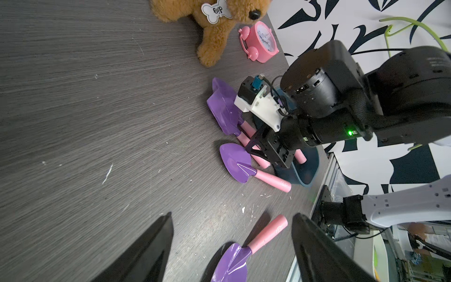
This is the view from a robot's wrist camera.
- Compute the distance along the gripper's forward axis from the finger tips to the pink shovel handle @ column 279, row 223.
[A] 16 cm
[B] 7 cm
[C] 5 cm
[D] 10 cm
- [A]
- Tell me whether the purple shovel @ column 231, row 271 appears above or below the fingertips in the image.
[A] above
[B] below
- [B]
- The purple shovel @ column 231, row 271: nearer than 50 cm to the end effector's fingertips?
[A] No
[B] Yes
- [B]
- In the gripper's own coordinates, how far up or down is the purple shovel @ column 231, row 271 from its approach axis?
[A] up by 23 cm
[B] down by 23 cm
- [B]
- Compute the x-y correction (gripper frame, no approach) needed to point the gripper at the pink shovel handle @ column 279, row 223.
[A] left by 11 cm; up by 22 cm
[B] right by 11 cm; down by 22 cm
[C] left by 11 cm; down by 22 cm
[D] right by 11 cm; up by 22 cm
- [B]
